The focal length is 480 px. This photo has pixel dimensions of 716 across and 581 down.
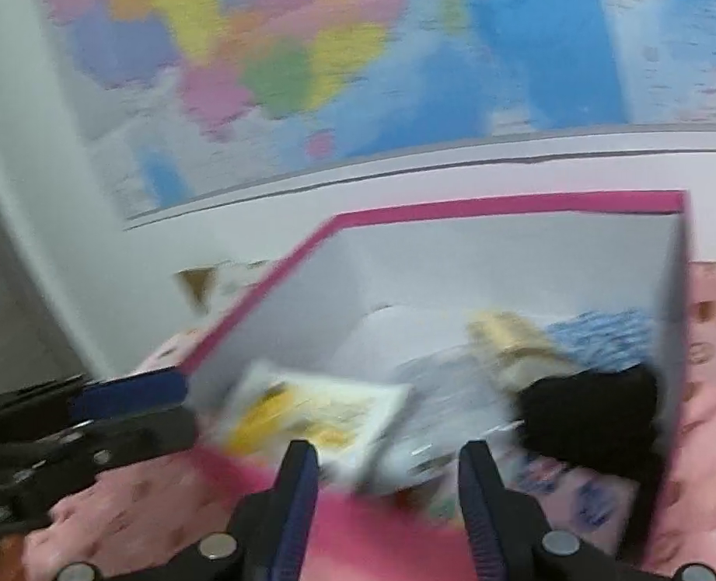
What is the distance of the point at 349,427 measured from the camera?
239 mm

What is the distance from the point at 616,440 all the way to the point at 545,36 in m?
0.251

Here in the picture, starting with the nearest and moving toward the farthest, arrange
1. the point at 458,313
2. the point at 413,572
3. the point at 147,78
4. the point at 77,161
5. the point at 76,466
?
1. the point at 76,466
2. the point at 413,572
3. the point at 458,313
4. the point at 147,78
5. the point at 77,161

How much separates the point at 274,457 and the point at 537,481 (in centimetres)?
14.4

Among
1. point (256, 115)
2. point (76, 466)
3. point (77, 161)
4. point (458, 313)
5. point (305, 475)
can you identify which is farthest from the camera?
point (77, 161)

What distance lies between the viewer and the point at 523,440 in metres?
0.200

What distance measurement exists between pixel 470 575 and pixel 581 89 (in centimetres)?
29.1

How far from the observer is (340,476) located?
0.217m

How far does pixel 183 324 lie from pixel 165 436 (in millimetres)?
733

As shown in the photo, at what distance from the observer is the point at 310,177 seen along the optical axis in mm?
464

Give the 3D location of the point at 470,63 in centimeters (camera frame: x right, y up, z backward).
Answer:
(7.7, 16.4, -30.8)

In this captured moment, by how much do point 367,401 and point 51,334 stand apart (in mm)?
1435

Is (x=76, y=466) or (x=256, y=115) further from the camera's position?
(x=256, y=115)

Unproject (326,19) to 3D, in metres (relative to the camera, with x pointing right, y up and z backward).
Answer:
(-0.028, 0.225, -0.350)

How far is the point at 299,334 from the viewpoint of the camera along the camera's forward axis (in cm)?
39.4

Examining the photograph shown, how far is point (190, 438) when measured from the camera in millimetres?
167

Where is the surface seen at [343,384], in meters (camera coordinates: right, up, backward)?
(-0.009, -0.052, -0.266)

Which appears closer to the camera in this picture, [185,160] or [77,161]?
[185,160]

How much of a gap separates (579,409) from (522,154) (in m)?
0.205

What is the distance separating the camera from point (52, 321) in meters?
1.294

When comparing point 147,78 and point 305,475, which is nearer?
point 305,475

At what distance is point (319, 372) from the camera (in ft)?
1.349

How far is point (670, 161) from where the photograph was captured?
263mm
